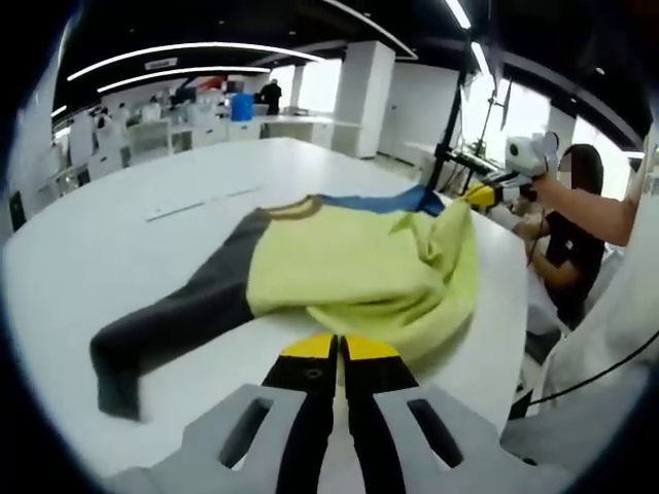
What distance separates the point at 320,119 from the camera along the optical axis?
9.297 ft

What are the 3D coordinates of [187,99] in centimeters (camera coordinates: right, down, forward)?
(-377.8, -365.9, 358.7)

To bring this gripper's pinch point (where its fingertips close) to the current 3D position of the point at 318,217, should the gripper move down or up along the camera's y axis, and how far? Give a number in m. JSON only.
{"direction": "up", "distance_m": 0.096}

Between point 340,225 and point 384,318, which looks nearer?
point 384,318

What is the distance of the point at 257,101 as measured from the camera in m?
3.369

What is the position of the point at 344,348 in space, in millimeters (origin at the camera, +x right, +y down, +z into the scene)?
(3, 53, 103)

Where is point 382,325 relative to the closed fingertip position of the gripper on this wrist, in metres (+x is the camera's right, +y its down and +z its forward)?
(0.045, 0.027, 0.073)

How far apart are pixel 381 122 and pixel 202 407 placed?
15.297ft

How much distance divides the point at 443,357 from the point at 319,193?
372 millimetres

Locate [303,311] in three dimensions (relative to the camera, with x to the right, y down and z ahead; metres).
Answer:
(-0.035, 0.067, 0.213)

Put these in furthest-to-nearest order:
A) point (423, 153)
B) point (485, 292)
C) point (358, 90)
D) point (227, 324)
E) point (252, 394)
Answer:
point (358, 90) > point (423, 153) > point (485, 292) > point (227, 324) > point (252, 394)

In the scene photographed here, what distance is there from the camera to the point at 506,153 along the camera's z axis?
0.923 ft

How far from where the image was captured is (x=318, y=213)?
377mm

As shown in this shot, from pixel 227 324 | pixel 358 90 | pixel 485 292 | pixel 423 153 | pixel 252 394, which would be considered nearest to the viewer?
pixel 252 394

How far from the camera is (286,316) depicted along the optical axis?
20.5cm

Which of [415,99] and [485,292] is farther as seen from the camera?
[415,99]

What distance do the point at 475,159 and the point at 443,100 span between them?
3964 mm

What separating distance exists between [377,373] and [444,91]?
15.655 feet

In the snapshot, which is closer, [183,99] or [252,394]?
[252,394]

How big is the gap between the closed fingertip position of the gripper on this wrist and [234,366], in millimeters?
103

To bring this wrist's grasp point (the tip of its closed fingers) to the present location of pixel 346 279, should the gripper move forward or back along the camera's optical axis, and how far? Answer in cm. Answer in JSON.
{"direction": "forward", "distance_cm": 10.4}

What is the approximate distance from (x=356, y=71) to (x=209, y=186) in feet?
13.473

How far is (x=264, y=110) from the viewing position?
2.901 m

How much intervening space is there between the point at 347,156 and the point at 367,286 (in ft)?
2.285

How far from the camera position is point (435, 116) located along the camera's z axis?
3.487 metres

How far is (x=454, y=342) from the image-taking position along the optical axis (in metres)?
0.200

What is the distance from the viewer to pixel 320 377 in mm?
73
